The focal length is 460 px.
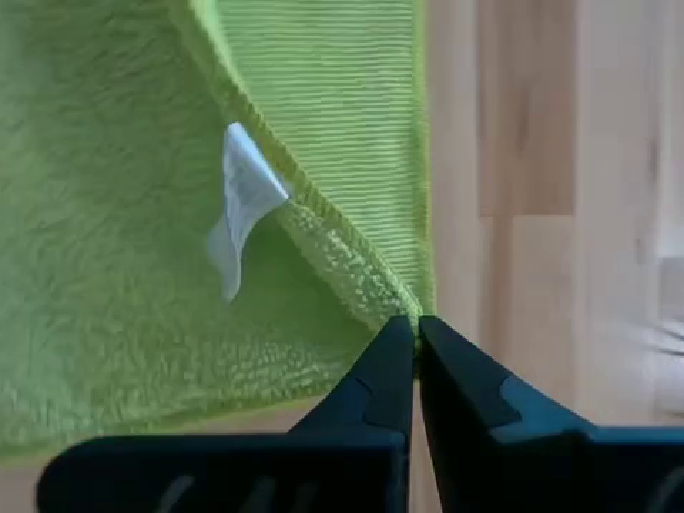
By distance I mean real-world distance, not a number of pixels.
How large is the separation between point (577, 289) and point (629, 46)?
0.338 ft

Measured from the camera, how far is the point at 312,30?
15.2 cm

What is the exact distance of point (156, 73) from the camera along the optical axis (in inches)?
5.59

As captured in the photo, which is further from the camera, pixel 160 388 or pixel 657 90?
pixel 657 90

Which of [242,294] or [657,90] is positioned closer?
[242,294]

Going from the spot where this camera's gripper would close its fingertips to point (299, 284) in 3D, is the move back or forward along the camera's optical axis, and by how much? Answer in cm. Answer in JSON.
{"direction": "forward", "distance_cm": 4.6}

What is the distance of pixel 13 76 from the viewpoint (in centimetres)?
13.5

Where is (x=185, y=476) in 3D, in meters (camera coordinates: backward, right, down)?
(-0.036, -0.012, 0.017)

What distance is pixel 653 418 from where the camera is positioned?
195mm

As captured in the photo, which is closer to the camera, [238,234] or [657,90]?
[238,234]

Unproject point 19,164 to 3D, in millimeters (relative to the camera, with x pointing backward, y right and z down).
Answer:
(-137, -92, -26)

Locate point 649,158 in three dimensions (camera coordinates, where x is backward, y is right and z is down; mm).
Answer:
(-187, 131, -42)

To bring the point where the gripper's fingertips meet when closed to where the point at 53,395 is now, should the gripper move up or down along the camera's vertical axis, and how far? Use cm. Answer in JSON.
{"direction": "down", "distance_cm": 2.2}

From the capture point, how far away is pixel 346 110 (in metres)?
0.156

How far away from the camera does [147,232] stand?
0.475ft

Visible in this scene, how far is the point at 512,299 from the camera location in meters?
0.175

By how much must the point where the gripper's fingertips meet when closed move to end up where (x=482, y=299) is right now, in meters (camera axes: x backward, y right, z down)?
(-0.064, 0.036, -0.002)

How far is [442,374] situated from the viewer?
7.8 centimetres

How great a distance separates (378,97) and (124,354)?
116 millimetres

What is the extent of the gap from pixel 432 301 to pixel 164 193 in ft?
0.317

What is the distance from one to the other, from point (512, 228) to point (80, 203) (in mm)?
146

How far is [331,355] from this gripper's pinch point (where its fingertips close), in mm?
54

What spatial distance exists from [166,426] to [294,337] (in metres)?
0.048

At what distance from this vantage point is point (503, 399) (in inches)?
2.55

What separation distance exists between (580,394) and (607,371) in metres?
0.016

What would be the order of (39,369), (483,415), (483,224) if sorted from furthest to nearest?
(483,224) > (39,369) > (483,415)

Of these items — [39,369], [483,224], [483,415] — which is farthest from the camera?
[483,224]
